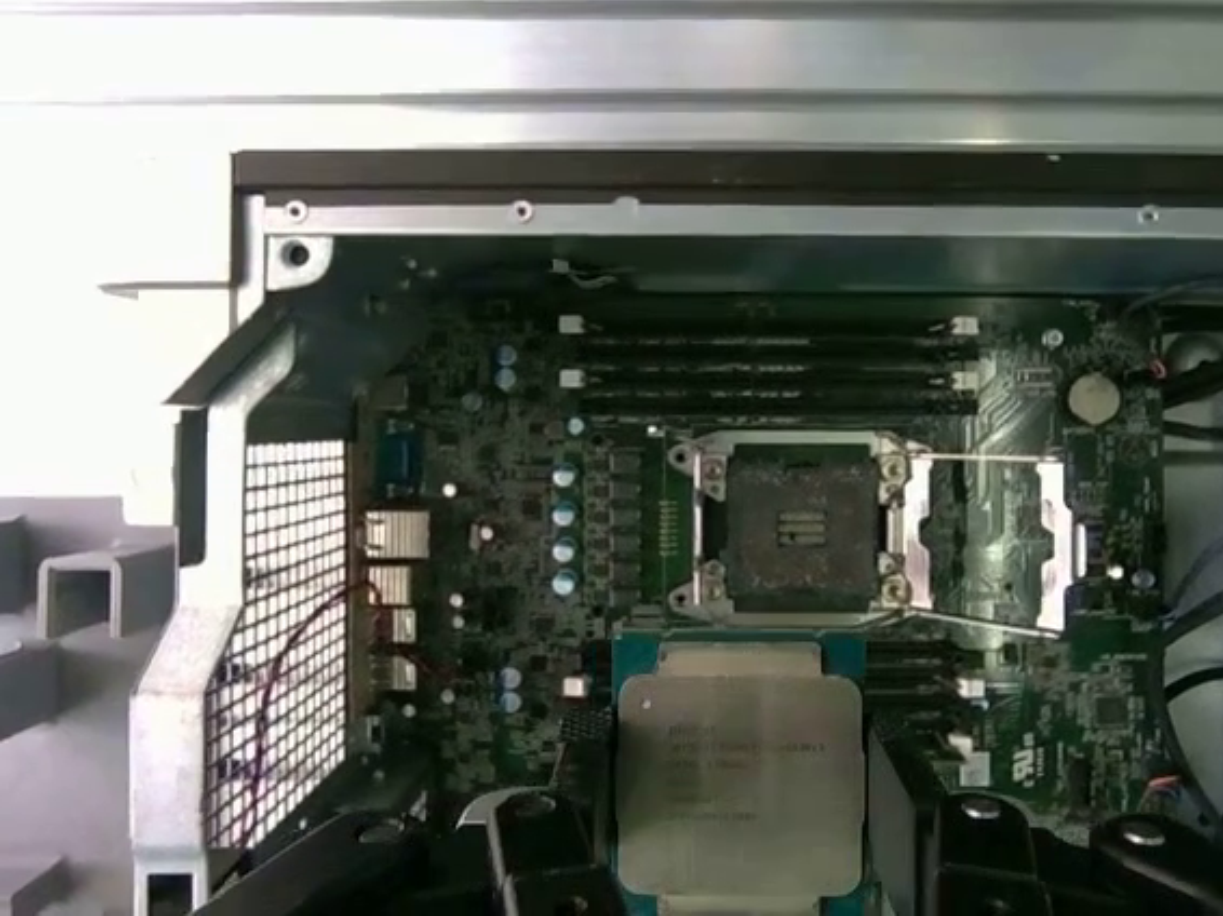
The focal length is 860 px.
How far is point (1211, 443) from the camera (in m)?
0.353
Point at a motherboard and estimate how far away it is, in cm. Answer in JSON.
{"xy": [899, 489], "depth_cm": 33.0}
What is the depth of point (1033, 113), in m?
0.360
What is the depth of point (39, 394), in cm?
35.7
